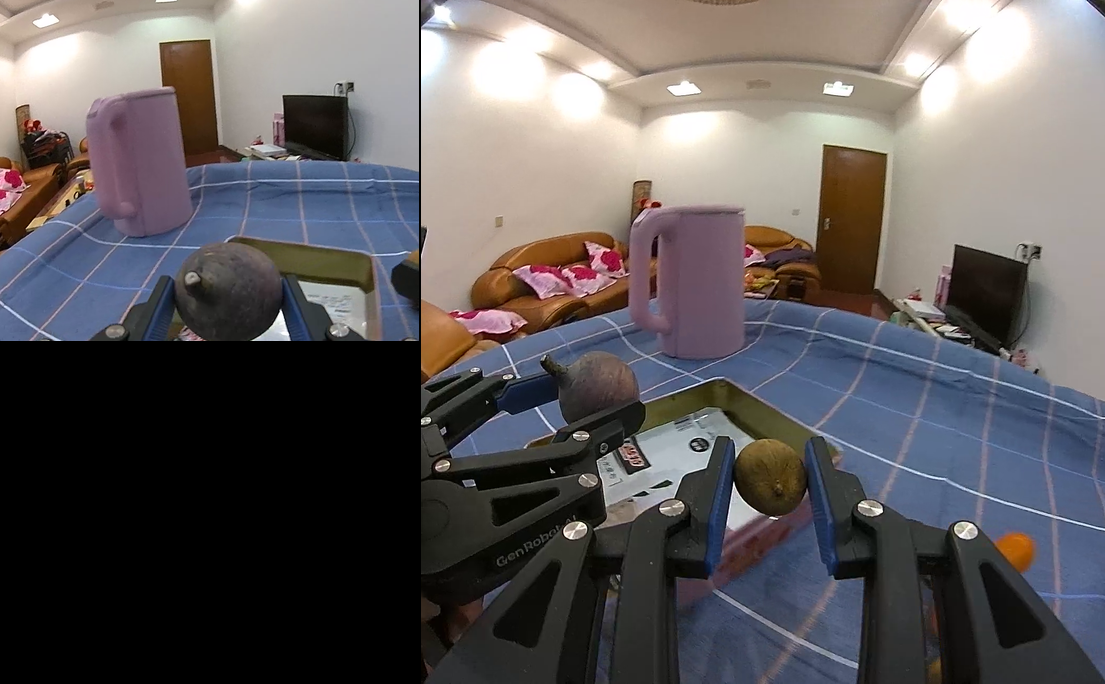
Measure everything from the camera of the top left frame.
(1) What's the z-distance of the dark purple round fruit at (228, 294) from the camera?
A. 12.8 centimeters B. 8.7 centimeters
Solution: B
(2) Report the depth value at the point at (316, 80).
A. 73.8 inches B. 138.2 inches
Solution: A
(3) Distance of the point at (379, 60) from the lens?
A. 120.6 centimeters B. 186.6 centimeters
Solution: A
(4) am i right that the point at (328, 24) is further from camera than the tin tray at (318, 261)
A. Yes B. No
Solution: A
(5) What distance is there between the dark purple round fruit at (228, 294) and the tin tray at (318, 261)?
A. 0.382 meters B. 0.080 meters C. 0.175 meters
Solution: C
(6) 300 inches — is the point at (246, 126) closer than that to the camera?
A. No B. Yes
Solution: B
